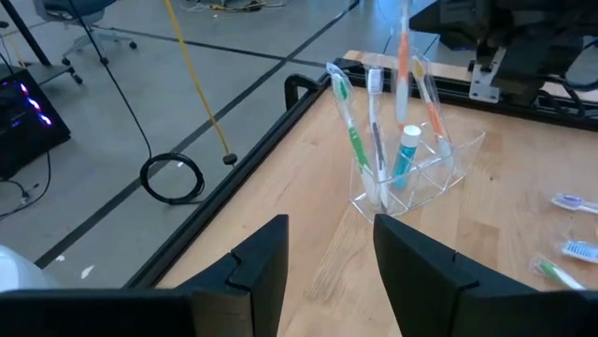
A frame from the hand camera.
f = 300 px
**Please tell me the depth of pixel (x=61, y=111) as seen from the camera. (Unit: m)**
The depth is 2.29 m.

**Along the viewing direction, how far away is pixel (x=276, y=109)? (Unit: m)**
I'd estimate 2.19 m.

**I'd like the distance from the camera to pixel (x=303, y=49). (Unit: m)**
Around 2.95 m.

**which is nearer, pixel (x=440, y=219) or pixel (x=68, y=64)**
Closer: pixel (x=440, y=219)

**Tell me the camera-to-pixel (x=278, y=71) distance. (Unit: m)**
It's 2.62 m away.

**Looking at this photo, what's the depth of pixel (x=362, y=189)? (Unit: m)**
0.44 m or so.

